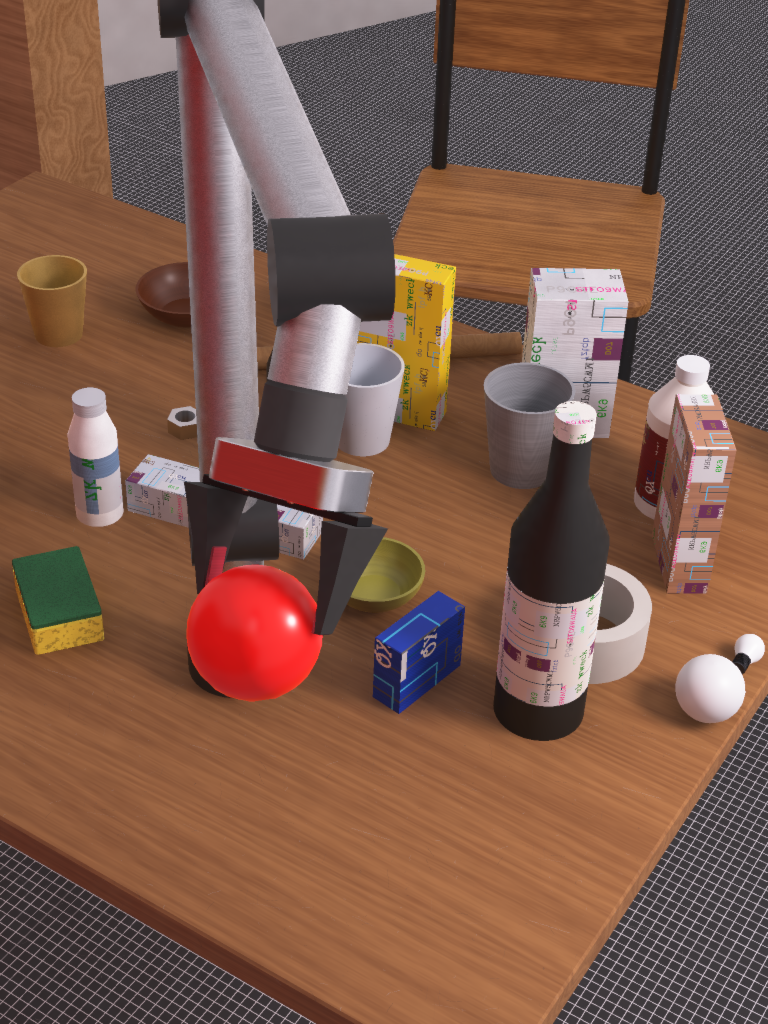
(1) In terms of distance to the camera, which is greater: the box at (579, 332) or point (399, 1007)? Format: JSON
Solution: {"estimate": "box at (579, 332)"}
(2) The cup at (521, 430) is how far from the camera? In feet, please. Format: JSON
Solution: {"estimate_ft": 5.1}
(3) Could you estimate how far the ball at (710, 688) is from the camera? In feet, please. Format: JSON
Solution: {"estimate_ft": 4.4}
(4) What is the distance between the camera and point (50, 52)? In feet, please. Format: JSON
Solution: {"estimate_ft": 7.9}
